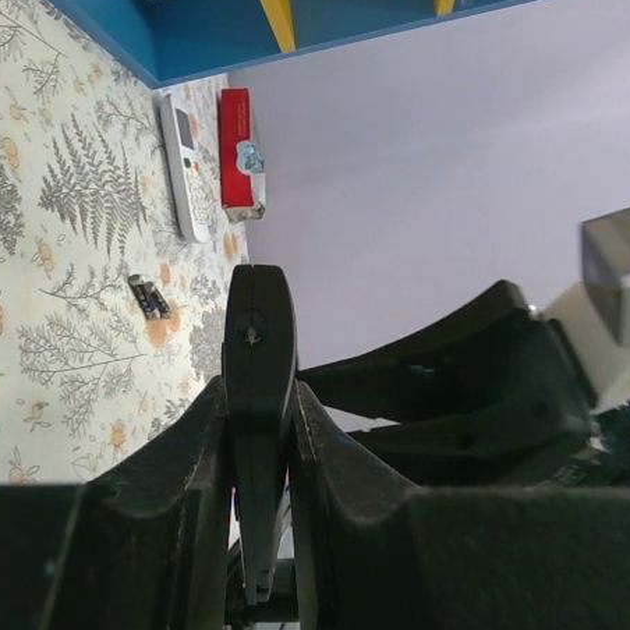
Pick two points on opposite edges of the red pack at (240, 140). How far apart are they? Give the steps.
True size: about 18.5 cm
Edges: (239, 88), (244, 219)
Apparent size = sqrt((244 - 239)^2 + (219 - 88)^2) = 131 px
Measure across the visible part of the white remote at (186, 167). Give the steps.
True size: about 14.3 cm
Edges: (173, 94), (200, 241)
Apparent size = sqrt((200 - 173)^2 + (241 - 94)^2) = 149 px
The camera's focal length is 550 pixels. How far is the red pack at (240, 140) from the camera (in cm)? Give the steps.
Depth = focal length * true size / apparent size = 550 * 18.5 / 131 = 77.7 cm
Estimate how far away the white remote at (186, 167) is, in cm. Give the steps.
Depth = focal length * true size / apparent size = 550 * 14.3 / 149 = 52.8 cm
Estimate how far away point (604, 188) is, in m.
0.767
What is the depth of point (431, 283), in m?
0.821
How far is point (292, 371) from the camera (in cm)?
10.1
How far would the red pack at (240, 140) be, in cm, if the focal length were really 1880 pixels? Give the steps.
Depth = focal length * true size / apparent size = 1880 * 18.5 / 131 = 265.5 cm
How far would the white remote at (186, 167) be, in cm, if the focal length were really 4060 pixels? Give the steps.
Depth = focal length * true size / apparent size = 4060 * 14.3 / 149 = 389.7 cm
